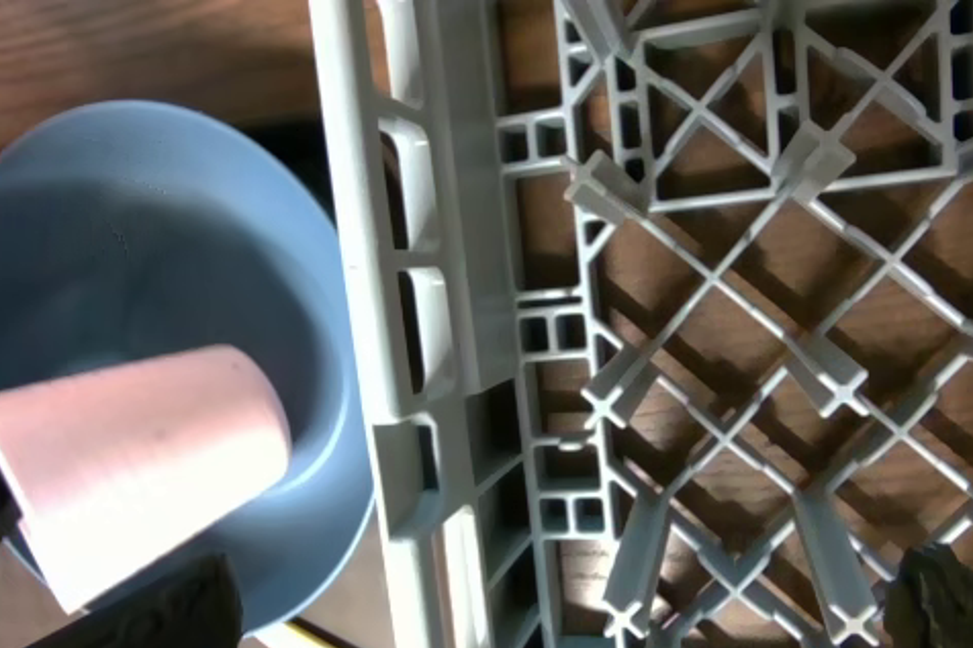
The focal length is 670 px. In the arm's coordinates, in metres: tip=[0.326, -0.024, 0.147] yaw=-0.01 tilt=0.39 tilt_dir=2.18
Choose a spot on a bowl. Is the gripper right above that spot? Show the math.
Bowl: at (146, 244)
Spot straight below the gripper: (652, 412)
Error right in the picture ~ -0.213 m
Error up in the picture ~ 0.063 m
Picture right, in the arm's axes = (cos(yaw), sin(yaw)) = (cos(-0.01), sin(-0.01)) = (1.000, -0.010)
Picture up, in the arm's axes = (-sin(yaw), cos(yaw)) = (0.010, 1.000)
Move = error right * picture right + error up * picture up = -0.213 * (1.000, -0.010) + 0.063 * (0.010, 1.000) = (-0.212, 0.065) m
Goal = tip + move = (0.326, -0.024) + (-0.212, 0.065) = (0.114, 0.041) m
Distance to move = sqrt((-0.212)**2 + 0.065**2) = 0.222 m
Lined up (within 0.02 m)? 0.222 >= 0.02, so no
